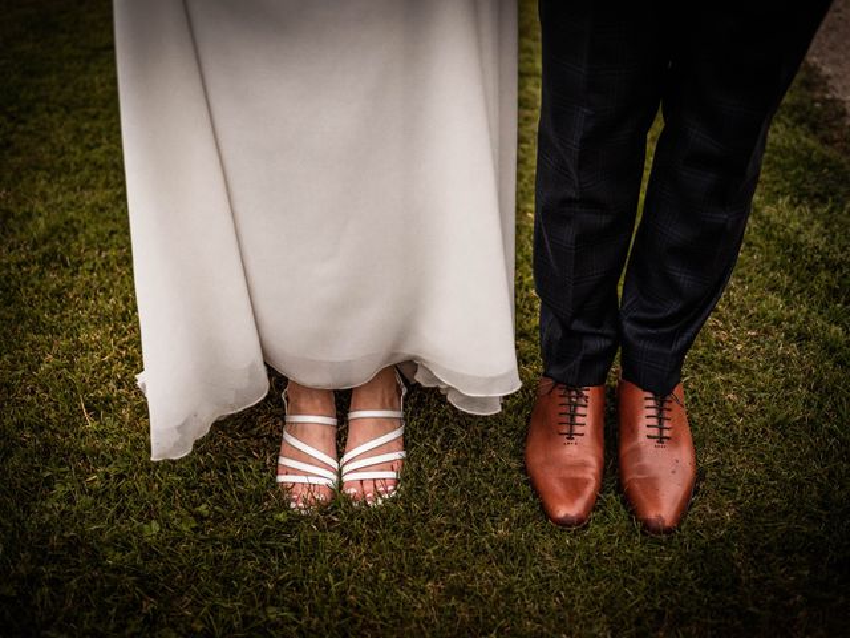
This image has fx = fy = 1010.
Query: Estimate how far from the lens the white strappy sandal @ x=368, y=461 is.
A. 137 centimetres
B. 241 centimetres
C. 78 centimetres
Result: A
Query: Estimate the distance from the camera to the sandal strap @ x=373, y=461.
A. 284 centimetres
B. 137 centimetres
Result: B
Query: From this vantage point, how far off is the shoe laces @ x=571, y=411?
A. 136 centimetres
B. 199 centimetres
Result: A
Query: In this picture, how far from the camera is the brown leather oxford shoe @ x=655, y=456?
A. 237 centimetres
B. 133 centimetres
Result: B
